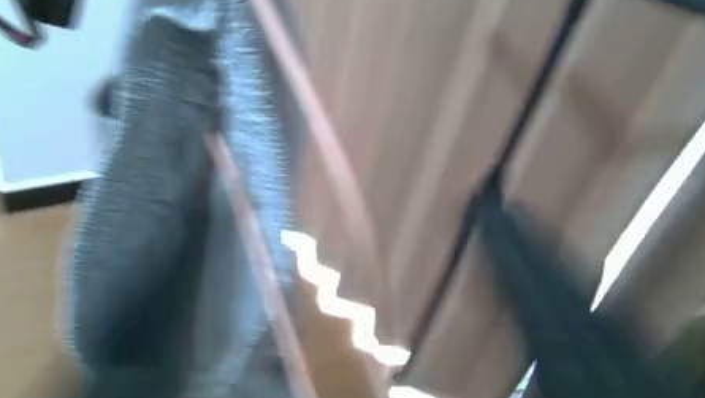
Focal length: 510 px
What's the camera-distance offset of the surface at [336, 73] beyond the surface at [542, 137] in metres? Format: JSON
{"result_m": 0.34}
What distance separates the surface at [577, 108] from the camera in metres? Format: JSON
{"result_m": 0.80}
what is distance of the surface at [330, 240] to the camera
Answer in metres. Format: JSON
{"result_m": 1.46}
The surface at [328, 88] closer than the surface at [529, 48]? Format: JSON
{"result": false}
How far away from the viewer does the surface at [409, 300] sit in metres? Format: JSON
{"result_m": 1.27}
